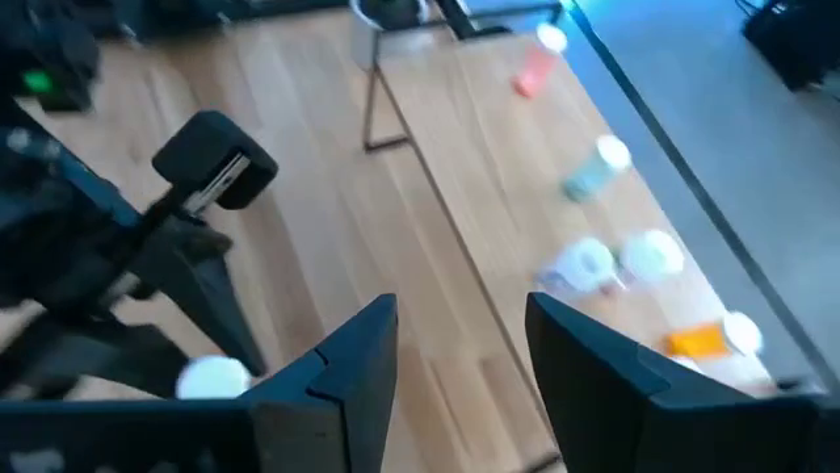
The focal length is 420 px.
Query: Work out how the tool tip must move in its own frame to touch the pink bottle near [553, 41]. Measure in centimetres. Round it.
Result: Right by 10 cm, then up by 9 cm, then forward by 30 cm.
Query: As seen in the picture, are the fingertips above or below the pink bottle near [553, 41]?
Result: Below.
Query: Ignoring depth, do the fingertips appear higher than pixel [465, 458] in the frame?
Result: Yes.
